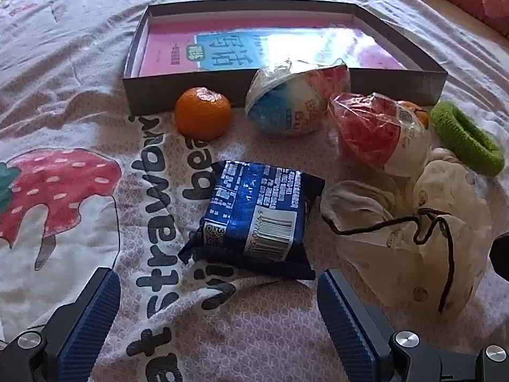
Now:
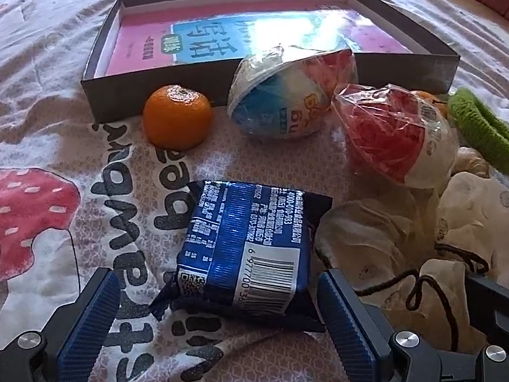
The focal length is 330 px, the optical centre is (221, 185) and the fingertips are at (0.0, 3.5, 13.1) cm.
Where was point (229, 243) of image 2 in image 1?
[244, 205]
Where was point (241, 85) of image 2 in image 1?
[256, 90]
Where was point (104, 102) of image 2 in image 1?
[140, 99]
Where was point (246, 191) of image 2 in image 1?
[257, 169]
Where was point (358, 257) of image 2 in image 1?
[357, 220]
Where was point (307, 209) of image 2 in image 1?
[303, 184]
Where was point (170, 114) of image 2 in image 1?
[197, 111]
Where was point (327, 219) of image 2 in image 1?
[329, 193]
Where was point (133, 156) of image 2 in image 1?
[165, 142]
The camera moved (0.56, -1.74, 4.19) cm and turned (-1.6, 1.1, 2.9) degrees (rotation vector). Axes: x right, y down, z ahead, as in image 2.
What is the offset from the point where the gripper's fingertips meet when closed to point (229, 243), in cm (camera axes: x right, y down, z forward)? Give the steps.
In image 1: (244, 205)
Lens distortion: small
Without the rotation = (244, 205) rotated by (1.6, -1.1, -2.9) degrees = (238, 195)
Disparity in y = 195 - 243 = -48 px
Pixels from centre = 195 - 185 = 10 px
Depth = (focal length * move down - pixels from centre * move ahead) / disparity = (330 * (-1.74) - 10 * 4.19) / (-48) = (-574.2 - 41.9) / (-48) = -616.1 / (-48) = 12.8 cm
Right of the camera = (x - centre x) * depth / focal length = (229 - 221) * 12.8 / 330 = 0.3 cm
Down from the camera = (y - centre y) * depth / focal length = (243 - 185) * 12.8 / 330 = 2.2 cm
From the fingertips = (right, down, depth) - fingertips = (0.3, 2.2, 12.8) - (0.0, 3.5, 13.1) = (0.3, -1.3, -0.3) cm
Between the fingers? maybe
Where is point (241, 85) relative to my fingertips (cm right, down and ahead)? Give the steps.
In image 1: (256, 90)
Lens distortion: small
Without the rotation = (256, 90) rotated by (1.6, -1.1, -2.9) degrees = (245, 79)
Disparity in y = 79 - 85 = -6 px, too small to triangulate
Depth: about 15.7 cm
Right of the camera: about 1.0 cm
Down from the camera: about -4.9 cm
From the fingertips = (right, down, depth) - fingertips = (1.0, -4.9, 15.7) - (0.0, 3.5, 13.1) = (1.0, -8.4, 2.6) cm
Between the fingers? no
